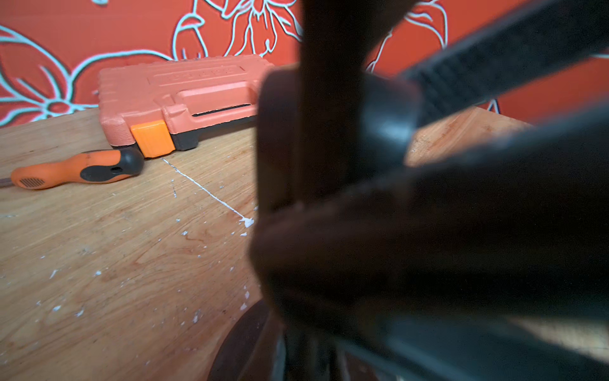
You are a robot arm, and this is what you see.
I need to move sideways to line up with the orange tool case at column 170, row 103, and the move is 17.0 centimetres left.
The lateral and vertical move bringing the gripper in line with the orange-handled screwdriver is 22.0 centimetres left and 0.3 centimetres up.
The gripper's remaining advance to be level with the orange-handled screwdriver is 14.3 centimetres.
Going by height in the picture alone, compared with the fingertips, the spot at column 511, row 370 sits lower.
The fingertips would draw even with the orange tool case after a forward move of 21.4 centimetres.
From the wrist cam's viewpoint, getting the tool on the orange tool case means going up.
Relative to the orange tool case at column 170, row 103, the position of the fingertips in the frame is lower.
